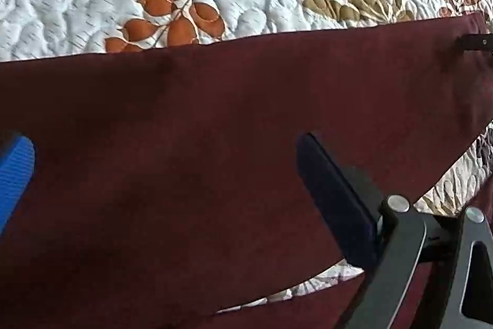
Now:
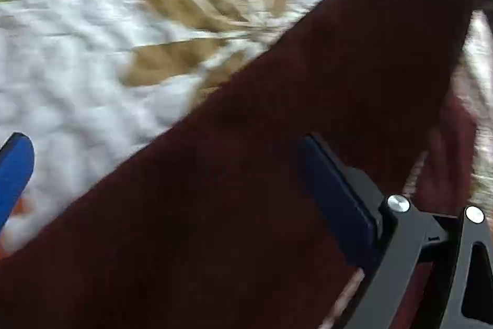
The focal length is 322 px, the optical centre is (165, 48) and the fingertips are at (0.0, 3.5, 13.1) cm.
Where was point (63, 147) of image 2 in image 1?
[258, 14]
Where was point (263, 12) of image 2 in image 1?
[393, 16]
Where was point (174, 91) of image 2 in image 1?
[328, 24]
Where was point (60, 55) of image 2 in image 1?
out of view
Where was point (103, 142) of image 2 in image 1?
[281, 22]
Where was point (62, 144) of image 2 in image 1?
[259, 13]
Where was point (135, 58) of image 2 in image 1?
out of view
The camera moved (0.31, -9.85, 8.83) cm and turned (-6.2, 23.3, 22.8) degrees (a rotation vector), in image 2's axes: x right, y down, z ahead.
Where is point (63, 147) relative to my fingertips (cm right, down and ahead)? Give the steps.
Same point in image 1: (258, 14)
Lens distortion: large, but it mostly cancels out here
Corrected for the turn = (258, 14) rotated by (6.2, -23.3, -22.8) degrees = (101, -28)
Parallax in y = -28 - 147 = -175 px
Pixels from centre = -28 - 48 = -76 px
Depth = (focal length * move down - pixels from centre * move ahead) / parallax = (322 * (-9.85) - (-76) * 8.83) / (-175) = (-3171.7 - (-671.08)) / (-175) = -2500.62 / (-175) = 14.3 cm
Right of the camera ~ -4.9 cm
Down from the camera ~ 4.8 cm
Offset = (right, down, depth) - fingertips = (-4.9, 4.8, 14.3) - (0.0, 3.5, 13.1) = (-4.9, 1.3, 1.2) cm
Between the fingers? maybe
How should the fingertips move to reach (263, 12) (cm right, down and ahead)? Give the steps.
Same point in image 1: (393, 16)
Lens distortion: too large to triangulate
Depth by eye ~ 22.0 cm
Right of the camera ~ 6.9 cm
Down from the camera ~ -2.5 cm
Offset = (right, down, depth) - fingertips = (6.9, -2.5, 22.0) - (0.0, 3.5, 13.1) = (6.9, -6.0, 8.9) cm
Between the fingers? no
